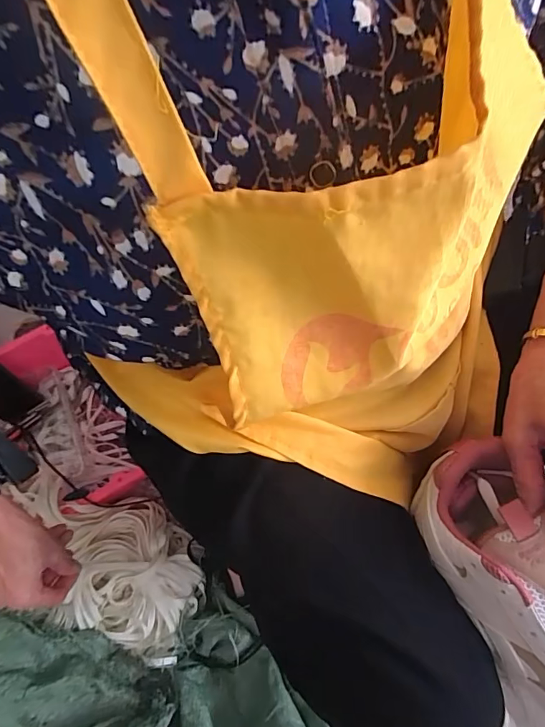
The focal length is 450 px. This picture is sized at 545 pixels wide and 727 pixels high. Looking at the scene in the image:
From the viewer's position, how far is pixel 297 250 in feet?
0.616

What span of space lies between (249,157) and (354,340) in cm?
9.3

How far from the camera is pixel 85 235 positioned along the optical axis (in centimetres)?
21.7

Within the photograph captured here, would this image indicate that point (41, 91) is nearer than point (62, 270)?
Yes

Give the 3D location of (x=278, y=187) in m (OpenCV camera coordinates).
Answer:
(0.004, -0.074, 0.214)

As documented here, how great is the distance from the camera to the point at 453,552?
27.7cm

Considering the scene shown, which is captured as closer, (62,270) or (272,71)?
(272,71)

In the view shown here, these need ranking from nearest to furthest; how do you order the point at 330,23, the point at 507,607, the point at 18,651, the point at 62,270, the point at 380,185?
the point at 380,185 < the point at 330,23 < the point at 62,270 < the point at 507,607 < the point at 18,651

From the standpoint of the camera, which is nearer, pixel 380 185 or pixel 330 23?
pixel 380 185

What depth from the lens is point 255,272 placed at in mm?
202

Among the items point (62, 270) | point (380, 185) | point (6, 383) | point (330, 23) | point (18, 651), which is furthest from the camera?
point (6, 383)

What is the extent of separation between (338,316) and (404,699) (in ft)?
0.757

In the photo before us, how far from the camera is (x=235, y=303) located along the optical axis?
20.8 centimetres

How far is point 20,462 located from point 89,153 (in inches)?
13.79

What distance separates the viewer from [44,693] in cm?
53.7

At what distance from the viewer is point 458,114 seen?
18.1cm

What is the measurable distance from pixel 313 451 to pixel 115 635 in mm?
480

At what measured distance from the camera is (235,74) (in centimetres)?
18.3

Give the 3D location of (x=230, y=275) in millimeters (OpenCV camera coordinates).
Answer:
(-17, -34, 202)

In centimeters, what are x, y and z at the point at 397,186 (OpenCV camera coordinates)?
(4.3, -5.6, 15.7)

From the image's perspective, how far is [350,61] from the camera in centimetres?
19.1

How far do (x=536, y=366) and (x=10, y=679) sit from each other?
2.246ft

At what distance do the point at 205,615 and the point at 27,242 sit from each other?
549mm
